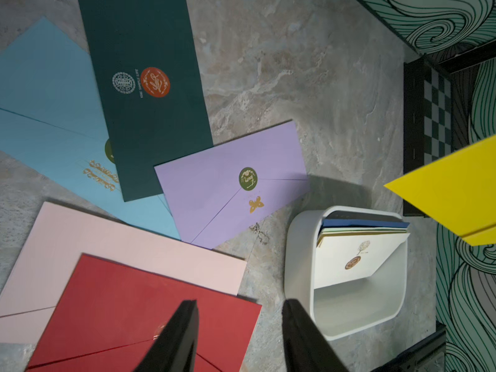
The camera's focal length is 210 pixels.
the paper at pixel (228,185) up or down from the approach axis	Down
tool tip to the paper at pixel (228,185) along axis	18.1 centimetres
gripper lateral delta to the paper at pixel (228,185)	Left by 1.5 centimetres
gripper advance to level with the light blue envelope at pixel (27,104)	12.8 centimetres
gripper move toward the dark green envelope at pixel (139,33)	Left by 10.7 centimetres; up by 12.7 centimetres; forward by 20.7 centimetres
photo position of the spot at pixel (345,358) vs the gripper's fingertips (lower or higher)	Lower
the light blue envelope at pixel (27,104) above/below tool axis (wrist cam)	Up by 6.9 centimetres
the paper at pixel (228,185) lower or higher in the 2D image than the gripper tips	Higher
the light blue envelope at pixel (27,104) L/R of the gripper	Left
